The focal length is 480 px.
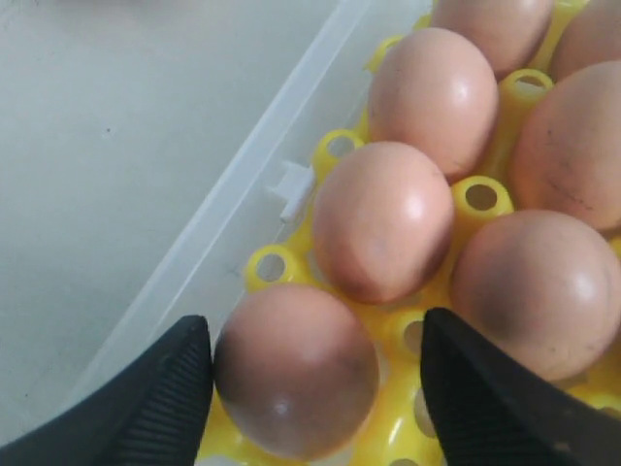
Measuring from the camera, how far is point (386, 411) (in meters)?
0.128

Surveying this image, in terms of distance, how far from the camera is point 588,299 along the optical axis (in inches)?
4.29

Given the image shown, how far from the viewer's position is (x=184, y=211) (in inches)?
8.29

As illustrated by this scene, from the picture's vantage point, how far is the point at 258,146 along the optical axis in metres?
0.144

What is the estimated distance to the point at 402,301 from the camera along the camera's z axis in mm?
143

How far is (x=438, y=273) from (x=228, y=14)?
0.639ft

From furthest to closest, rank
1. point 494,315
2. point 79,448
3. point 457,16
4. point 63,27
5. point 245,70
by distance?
point 63,27, point 245,70, point 457,16, point 494,315, point 79,448

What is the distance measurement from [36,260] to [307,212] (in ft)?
0.407

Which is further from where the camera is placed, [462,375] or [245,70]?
[245,70]

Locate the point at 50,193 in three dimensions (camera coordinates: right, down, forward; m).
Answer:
(-0.119, -0.009, 0.222)

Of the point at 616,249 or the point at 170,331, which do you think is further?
the point at 616,249

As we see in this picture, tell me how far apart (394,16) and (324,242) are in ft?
0.536

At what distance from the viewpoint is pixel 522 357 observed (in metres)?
0.119

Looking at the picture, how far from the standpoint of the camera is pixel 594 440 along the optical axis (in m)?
0.064

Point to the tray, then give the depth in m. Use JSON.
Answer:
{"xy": [267, 267], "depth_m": 0.157}

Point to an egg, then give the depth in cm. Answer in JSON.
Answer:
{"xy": [296, 368], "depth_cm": 11.0}

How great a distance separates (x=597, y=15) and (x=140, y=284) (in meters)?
0.190

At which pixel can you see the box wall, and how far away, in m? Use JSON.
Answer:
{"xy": [243, 185], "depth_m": 0.139}

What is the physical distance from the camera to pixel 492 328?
121mm

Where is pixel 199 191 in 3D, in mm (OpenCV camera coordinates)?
(-49, -10, 215)
